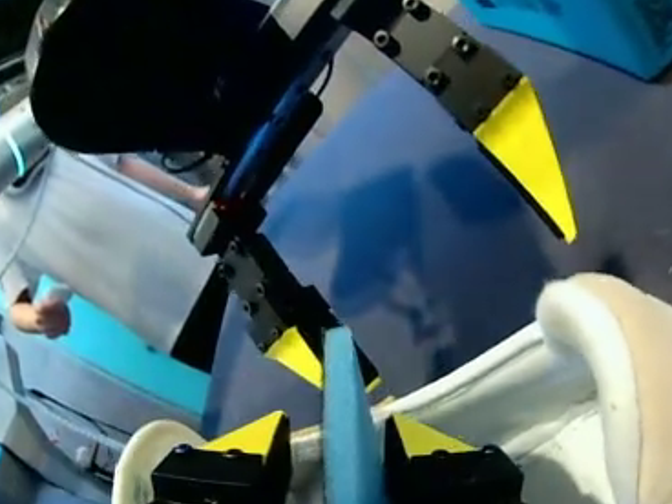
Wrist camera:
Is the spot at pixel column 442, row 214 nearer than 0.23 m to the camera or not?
No.
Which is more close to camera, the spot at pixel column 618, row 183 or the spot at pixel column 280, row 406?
The spot at pixel column 618, row 183.
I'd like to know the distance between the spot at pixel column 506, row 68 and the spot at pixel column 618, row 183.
0.165 m.
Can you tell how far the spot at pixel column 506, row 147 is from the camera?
0.082 m.
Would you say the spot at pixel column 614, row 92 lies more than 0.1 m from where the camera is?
Yes.
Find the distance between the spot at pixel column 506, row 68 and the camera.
0.078 m.
